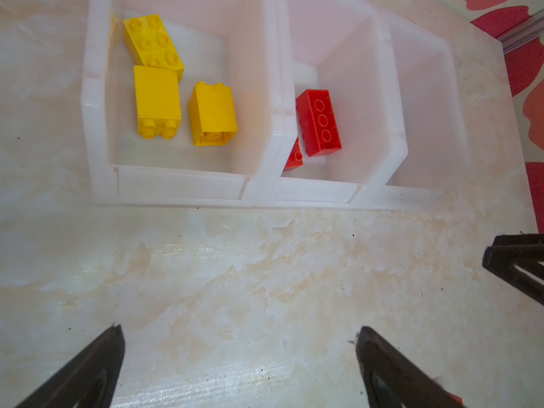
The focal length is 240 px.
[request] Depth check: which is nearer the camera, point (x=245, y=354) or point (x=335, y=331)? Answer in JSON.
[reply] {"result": "point (x=245, y=354)"}
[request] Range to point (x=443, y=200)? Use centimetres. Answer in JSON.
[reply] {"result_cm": 40.6}
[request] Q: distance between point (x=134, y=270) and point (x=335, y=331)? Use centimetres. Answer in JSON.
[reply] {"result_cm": 21.1}
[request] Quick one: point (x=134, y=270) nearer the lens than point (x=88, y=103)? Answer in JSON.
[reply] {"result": false}
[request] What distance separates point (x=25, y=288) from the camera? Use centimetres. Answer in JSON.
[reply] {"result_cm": 14.0}
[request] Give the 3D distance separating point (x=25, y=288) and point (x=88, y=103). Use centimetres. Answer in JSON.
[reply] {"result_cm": 12.9}
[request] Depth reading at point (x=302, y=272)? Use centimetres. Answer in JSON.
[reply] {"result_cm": 25.6}
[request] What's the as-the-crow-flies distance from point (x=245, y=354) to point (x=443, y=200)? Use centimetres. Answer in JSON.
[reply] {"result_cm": 36.6}
